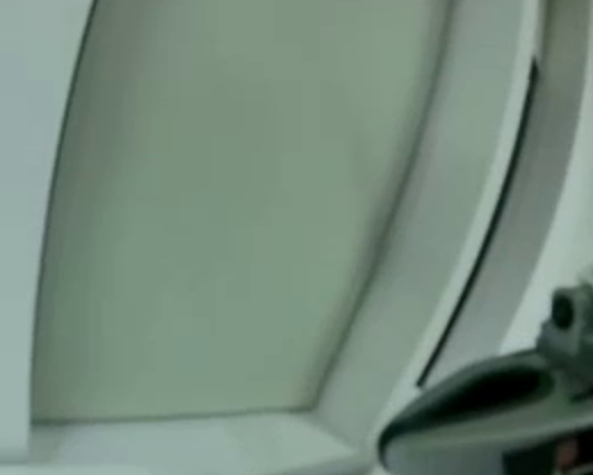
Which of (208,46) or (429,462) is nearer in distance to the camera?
(429,462)

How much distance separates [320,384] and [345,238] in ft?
1.401

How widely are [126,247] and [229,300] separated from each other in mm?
237

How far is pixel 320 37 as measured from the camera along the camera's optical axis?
2.122 feet

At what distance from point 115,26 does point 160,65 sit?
0.084 metres

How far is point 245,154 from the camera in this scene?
600 millimetres

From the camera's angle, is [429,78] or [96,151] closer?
[96,151]

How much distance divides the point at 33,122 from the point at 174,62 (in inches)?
11.00

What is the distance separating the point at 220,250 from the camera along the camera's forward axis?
0.612 metres

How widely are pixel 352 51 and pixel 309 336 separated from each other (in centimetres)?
62.9

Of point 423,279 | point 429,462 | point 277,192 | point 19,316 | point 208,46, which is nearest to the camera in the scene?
point 429,462

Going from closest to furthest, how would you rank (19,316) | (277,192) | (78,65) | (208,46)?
(19,316), (78,65), (208,46), (277,192)

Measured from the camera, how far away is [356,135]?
767 mm

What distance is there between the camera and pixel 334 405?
0.909m

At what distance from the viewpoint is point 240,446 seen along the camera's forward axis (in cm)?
66.1

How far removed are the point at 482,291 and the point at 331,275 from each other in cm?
100.3

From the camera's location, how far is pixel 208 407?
2.283 ft

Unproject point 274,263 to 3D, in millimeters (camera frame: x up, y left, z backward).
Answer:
(-52, 42, -706)

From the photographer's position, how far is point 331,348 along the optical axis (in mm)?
923

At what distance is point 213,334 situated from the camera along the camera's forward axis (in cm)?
65.0

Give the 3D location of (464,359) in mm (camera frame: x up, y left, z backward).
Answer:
(-490, -763, -1487)

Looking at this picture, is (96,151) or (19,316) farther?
(96,151)

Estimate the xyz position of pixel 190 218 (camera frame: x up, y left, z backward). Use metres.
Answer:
(0.037, 0.170, -0.559)
